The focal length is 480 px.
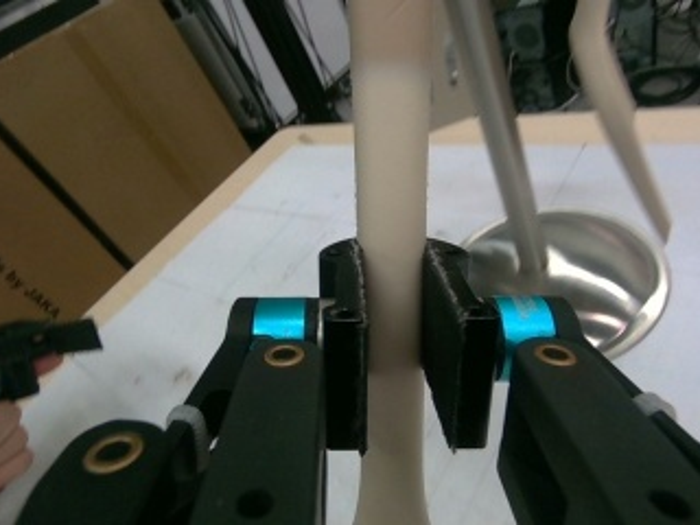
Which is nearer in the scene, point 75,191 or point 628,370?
point 628,370

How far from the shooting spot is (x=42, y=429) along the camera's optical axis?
436 mm

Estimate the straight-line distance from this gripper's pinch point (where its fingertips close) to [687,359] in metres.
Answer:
0.220

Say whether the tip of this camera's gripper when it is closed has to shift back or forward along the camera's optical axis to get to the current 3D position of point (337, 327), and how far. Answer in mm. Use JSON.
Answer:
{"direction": "back", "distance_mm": 40}

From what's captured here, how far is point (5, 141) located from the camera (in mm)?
1577

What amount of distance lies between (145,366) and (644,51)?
5.642 feet

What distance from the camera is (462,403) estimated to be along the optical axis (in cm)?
7.8

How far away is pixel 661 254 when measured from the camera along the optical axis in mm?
291

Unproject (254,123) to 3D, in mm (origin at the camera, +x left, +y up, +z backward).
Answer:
(443, 646, -2194)

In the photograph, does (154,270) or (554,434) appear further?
(154,270)

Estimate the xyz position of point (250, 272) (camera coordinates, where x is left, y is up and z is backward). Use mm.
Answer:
(101, -10, -478)

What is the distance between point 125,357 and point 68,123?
5.128ft

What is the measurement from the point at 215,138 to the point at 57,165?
25.35 inches

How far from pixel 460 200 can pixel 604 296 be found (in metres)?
0.166

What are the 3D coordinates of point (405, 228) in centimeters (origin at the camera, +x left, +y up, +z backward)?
(-1.0, 0.6, -8.5)

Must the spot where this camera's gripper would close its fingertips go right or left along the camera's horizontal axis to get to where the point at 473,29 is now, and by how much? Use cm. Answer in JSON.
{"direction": "right", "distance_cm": 4.9}

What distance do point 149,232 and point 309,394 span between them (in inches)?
82.33

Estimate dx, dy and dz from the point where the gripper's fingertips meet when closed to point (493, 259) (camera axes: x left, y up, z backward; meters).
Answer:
(-0.096, 0.011, -0.231)

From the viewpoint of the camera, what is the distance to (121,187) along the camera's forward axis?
1842 mm

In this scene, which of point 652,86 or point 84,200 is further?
point 84,200

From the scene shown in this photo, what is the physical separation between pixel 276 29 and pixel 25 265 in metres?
1.221

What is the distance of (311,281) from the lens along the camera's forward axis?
0.425m

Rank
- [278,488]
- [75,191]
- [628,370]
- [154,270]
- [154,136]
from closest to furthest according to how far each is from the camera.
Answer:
[278,488] < [628,370] < [154,270] < [75,191] < [154,136]

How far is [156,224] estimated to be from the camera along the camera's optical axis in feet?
6.504

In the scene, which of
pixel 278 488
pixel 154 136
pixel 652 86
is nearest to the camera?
pixel 278 488

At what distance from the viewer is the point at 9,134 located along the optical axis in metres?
1.570

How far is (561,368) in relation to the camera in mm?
66
